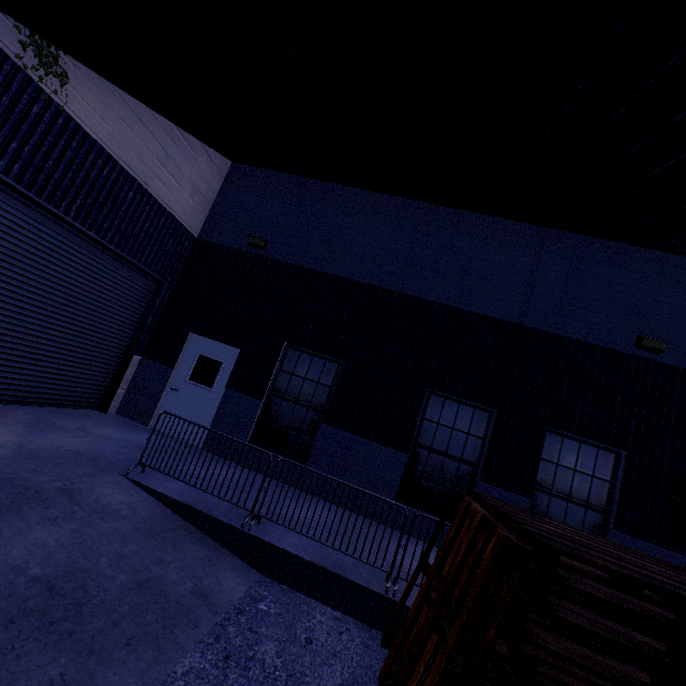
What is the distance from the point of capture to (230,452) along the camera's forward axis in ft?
25.9

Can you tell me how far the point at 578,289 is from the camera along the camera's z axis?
7.66 metres

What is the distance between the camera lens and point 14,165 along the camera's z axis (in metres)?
5.23

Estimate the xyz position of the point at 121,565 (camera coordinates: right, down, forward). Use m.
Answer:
(-2.19, 2.20, 3.40)

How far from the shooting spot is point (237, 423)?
316 inches

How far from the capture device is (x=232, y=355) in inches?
336

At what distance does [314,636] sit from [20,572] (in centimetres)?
275

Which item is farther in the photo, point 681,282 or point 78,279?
point 681,282

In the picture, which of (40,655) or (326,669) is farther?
(326,669)

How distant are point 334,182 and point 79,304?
6.59 m

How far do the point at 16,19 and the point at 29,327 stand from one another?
4.61 metres

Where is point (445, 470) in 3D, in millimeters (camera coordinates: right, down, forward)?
(2180, 2705, 7305)

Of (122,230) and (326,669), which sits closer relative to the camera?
(326,669)

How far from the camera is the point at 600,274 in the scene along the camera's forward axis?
7676 millimetres

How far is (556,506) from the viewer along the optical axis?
6.86m

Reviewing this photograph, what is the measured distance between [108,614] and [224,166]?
10015 millimetres

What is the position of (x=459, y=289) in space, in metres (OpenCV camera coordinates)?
(2.73, -1.24, 8.05)

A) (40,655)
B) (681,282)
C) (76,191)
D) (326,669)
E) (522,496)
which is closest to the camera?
(40,655)

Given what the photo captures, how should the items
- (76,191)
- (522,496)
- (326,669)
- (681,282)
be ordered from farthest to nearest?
1. (681,282)
2. (522,496)
3. (76,191)
4. (326,669)

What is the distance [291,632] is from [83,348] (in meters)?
6.99

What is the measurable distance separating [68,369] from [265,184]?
656 cm

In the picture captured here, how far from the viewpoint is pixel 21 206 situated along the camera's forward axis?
564 centimetres

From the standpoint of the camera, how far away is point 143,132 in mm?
7047
